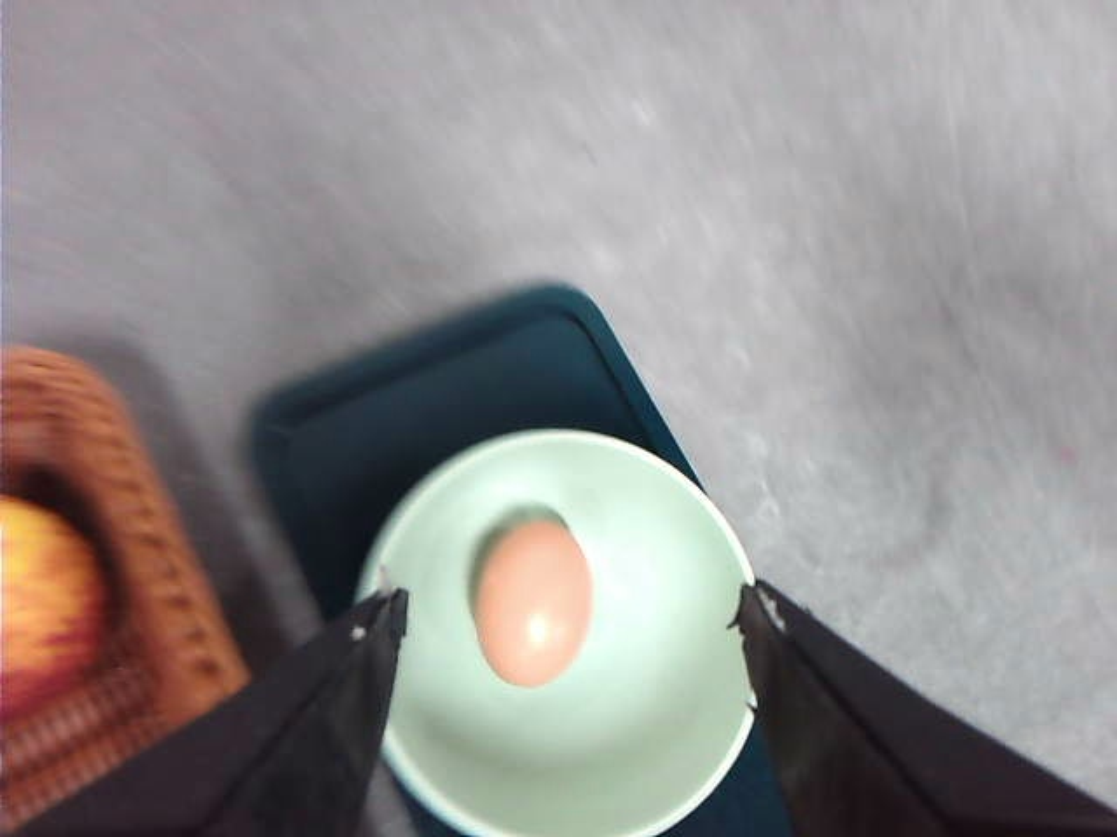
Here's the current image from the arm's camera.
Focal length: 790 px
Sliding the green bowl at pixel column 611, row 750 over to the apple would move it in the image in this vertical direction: up.
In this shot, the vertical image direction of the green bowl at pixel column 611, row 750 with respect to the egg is down.
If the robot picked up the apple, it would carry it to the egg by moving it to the right in the frame.
